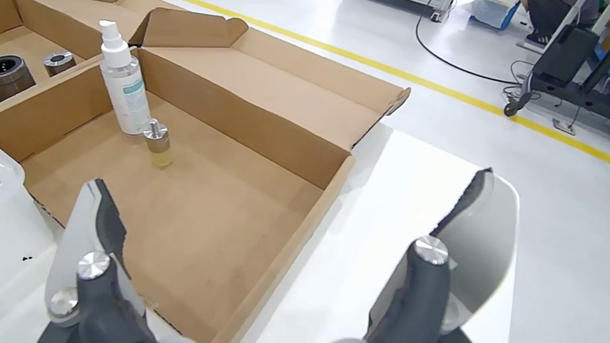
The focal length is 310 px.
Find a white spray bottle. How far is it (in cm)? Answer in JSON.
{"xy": [120, 67], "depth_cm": 32.2}
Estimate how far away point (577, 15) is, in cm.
160.7
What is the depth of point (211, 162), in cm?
37.5
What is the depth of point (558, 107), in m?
1.813
